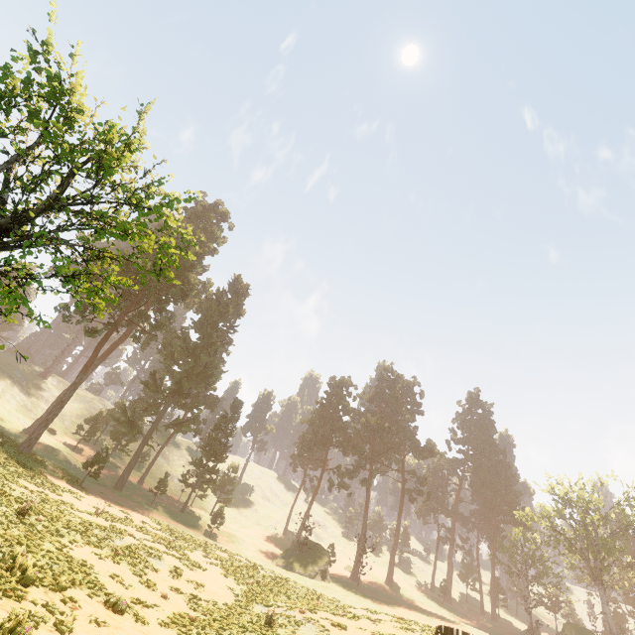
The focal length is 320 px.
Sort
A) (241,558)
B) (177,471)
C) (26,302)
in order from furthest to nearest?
(177,471) → (241,558) → (26,302)

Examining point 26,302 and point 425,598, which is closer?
point 26,302

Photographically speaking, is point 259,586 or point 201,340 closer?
point 259,586

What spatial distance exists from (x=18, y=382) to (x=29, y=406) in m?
5.69

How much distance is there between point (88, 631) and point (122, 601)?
3.73 m

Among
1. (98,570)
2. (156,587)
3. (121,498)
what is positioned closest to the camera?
(98,570)

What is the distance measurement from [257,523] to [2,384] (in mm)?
49418

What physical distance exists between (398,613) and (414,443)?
28707 mm

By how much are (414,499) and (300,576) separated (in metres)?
28.8

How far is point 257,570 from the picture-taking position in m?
27.0

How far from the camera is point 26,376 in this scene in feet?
197

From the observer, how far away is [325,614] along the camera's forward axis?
56.2 ft

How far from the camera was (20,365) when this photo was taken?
6328cm

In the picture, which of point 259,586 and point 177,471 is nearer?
point 259,586

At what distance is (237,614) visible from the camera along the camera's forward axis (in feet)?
50.4

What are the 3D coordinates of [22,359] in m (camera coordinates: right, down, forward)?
(-62.75, 8.96, 67.50)

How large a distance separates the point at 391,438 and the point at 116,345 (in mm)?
48089

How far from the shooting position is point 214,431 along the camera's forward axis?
4700cm

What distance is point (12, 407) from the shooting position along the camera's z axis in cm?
4691

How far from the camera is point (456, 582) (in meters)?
75.2

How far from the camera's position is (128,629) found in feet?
30.8

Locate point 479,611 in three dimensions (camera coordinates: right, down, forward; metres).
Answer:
(30.54, 55.39, 59.78)

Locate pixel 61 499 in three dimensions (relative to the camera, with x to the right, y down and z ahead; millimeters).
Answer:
(-16207, 11505, 20062)
